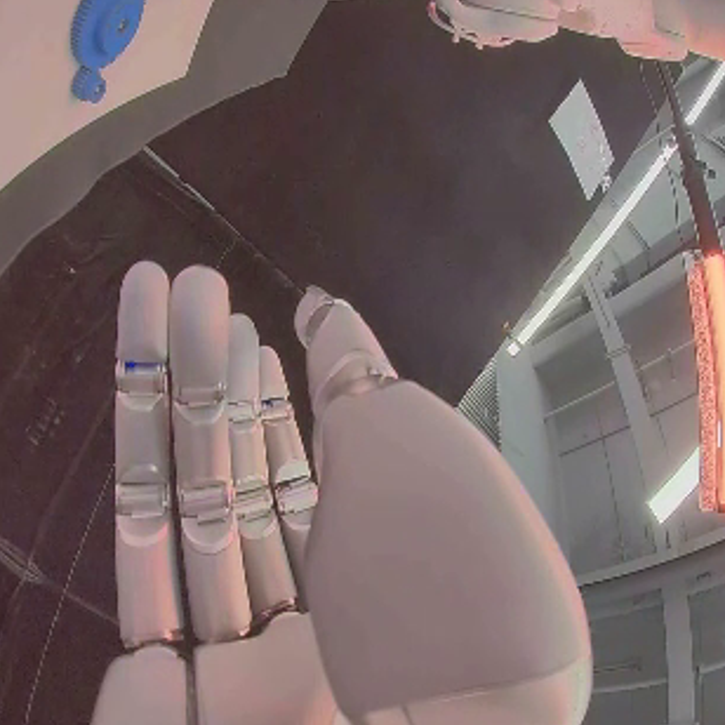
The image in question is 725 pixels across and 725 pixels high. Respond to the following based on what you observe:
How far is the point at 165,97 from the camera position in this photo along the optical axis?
27.5 centimetres

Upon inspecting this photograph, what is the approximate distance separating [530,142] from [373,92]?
0.544 meters

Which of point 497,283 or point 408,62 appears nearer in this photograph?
point 408,62

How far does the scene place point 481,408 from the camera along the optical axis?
1892mm

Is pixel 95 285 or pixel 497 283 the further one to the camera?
pixel 497 283

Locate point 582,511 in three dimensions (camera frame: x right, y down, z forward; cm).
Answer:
(185.4, 94.1, 214.7)

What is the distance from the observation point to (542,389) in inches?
115.06

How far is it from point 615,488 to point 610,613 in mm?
988

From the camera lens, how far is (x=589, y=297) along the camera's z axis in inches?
93.88

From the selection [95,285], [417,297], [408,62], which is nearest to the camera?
[95,285]

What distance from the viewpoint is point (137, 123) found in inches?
9.96

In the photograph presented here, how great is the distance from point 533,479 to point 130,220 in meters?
2.606

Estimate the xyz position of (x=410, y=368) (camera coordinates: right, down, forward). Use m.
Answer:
(0.177, 0.016, 1.160)

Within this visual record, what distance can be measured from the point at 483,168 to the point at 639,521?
7.746ft

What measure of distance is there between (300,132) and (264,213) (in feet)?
0.691

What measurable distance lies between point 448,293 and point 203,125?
879mm

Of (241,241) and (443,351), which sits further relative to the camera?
(443,351)

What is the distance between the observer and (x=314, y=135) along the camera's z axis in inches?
32.54

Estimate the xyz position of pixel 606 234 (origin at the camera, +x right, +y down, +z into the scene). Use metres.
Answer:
(1.791, -0.823, 1.914)

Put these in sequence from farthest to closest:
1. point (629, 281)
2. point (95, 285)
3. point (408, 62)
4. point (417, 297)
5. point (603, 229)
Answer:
point (629, 281), point (603, 229), point (417, 297), point (408, 62), point (95, 285)

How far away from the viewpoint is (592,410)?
2456mm

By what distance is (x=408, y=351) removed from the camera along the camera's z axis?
1.138 m

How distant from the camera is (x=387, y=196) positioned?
92.9cm
